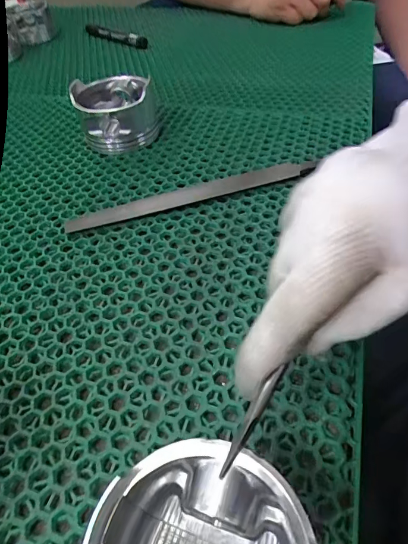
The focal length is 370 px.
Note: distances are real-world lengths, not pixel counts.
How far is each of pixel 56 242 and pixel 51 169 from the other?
0.11 metres

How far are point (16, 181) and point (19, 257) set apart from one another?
0.11 metres

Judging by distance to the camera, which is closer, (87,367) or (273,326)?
(273,326)

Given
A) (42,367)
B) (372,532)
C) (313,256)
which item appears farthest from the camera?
(372,532)

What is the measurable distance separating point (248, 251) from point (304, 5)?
0.47 m

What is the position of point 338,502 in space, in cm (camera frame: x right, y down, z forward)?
(6.1, 10.5, 17.2)

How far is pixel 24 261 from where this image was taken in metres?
0.29

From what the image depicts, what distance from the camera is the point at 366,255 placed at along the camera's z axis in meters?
0.15

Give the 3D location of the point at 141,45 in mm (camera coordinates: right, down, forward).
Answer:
(-93, -339, 560)

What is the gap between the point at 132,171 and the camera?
35.3cm

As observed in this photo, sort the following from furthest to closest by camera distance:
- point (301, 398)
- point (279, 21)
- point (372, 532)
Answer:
point (279, 21) → point (372, 532) → point (301, 398)

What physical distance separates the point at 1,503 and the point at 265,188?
0.28m

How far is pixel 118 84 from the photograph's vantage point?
37.8cm

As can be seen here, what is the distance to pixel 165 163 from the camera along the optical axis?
356mm

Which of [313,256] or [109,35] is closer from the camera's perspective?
[313,256]

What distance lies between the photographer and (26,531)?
0.17m

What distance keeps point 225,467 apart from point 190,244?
0.568 ft

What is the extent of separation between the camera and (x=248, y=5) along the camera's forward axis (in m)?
0.59

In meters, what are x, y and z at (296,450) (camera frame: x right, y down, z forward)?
(0.047, 0.090, 0.188)

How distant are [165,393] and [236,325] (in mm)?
61

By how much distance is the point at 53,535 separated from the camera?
6.77 inches

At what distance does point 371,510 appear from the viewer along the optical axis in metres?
0.33

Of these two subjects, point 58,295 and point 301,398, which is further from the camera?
point 58,295
